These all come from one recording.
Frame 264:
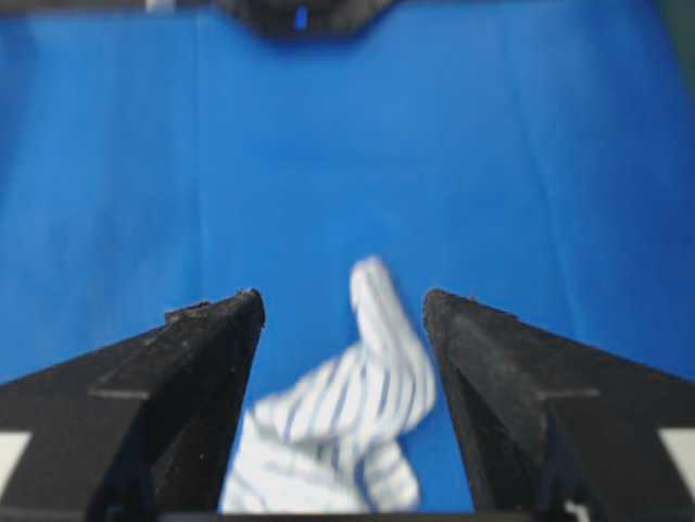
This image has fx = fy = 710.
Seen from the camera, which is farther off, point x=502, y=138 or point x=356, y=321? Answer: point x=502, y=138
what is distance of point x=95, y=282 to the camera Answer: 53.4 cm
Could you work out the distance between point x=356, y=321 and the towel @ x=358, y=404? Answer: 6.4 cm
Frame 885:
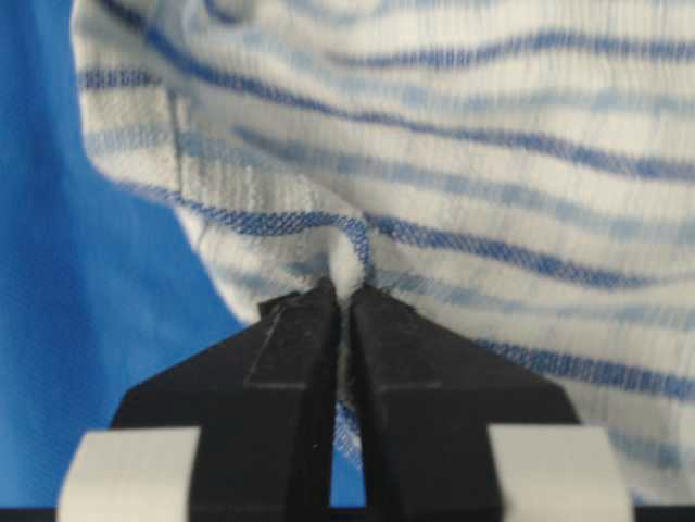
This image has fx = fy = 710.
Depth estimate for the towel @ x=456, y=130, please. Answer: 16.6 cm
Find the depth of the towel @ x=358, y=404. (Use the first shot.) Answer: 48.8 cm
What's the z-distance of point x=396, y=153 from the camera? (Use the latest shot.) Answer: 16.6 cm
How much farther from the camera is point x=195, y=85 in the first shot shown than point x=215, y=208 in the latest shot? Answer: 46.5 cm
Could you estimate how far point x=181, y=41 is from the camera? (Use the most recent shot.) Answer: 16.7 cm
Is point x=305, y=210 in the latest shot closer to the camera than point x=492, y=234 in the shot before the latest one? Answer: yes
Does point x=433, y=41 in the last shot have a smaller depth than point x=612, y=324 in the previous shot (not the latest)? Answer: yes
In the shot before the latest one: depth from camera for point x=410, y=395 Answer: 49.5 cm
